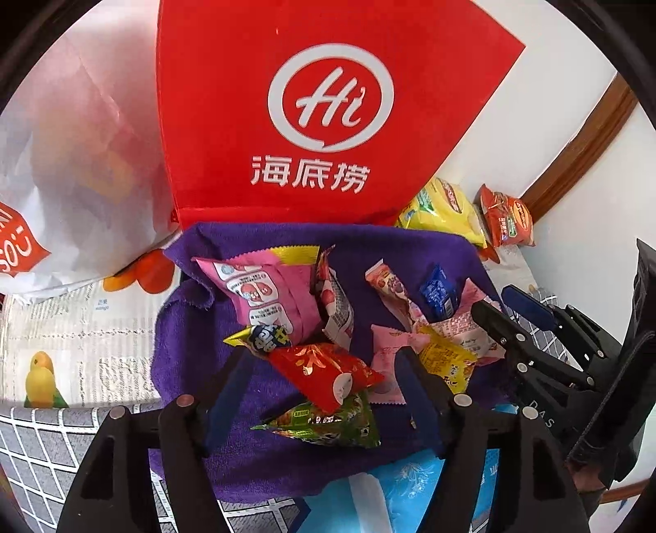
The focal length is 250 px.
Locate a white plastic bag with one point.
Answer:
(62, 164)

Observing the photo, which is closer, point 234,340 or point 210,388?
point 210,388

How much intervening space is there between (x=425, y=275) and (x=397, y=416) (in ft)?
0.515

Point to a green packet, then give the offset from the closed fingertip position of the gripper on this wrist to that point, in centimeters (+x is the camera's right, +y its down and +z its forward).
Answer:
(324,422), offset (0.1, 4.7, 0.3)

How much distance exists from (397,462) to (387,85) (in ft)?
0.811

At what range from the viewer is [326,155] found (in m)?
0.171

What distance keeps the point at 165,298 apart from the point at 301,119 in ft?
0.599

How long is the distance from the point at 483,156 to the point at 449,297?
28.2cm

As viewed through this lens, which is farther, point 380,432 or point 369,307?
point 369,307

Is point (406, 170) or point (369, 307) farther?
point (369, 307)

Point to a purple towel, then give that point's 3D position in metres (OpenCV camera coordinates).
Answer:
[185,328], at (-0.096, 0.030, 0.154)

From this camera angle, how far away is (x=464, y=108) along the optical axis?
0.134m

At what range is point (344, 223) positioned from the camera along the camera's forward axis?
0.796 feet

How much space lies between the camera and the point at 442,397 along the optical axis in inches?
2.97

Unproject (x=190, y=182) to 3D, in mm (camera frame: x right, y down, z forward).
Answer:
(-102, -79, 163)

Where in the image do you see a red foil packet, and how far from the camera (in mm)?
[328, 371], 135 mm

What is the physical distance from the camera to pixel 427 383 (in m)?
0.084

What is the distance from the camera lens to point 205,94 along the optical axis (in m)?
0.105

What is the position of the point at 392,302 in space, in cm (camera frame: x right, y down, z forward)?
(6.6, 1.7, 23.8)

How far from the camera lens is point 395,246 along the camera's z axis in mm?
265

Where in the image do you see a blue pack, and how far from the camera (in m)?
(410, 484), 0.115 m

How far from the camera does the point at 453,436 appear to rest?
0.060 metres
